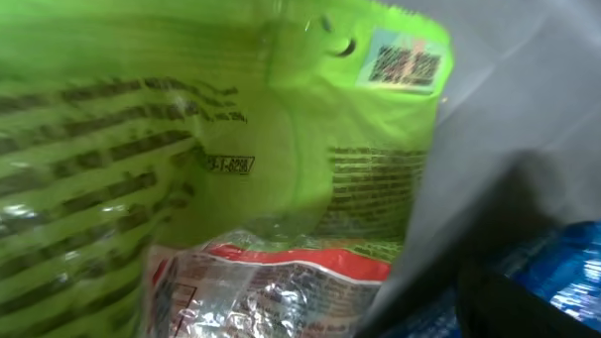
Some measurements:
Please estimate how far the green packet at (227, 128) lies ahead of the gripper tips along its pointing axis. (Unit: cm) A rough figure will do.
3
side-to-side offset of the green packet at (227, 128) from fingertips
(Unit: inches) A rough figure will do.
left 1
